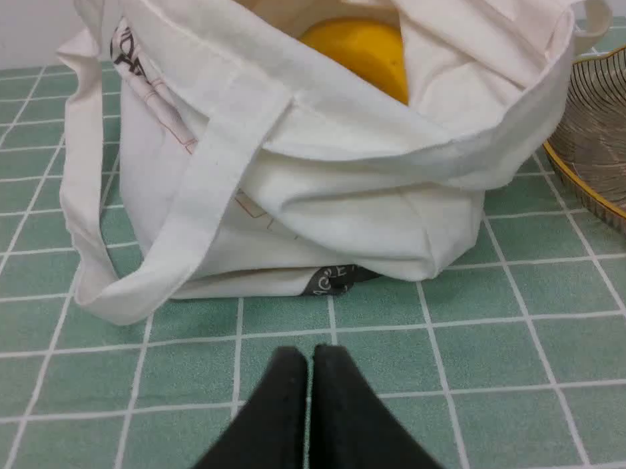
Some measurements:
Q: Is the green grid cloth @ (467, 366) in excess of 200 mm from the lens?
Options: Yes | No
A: Yes
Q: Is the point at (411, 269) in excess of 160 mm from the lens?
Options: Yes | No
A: Yes
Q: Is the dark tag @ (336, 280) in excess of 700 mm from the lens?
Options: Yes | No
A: No
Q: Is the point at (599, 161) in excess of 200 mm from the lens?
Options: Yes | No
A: Yes
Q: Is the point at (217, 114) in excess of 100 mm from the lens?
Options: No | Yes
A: Yes
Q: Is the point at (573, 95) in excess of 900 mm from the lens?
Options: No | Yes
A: No
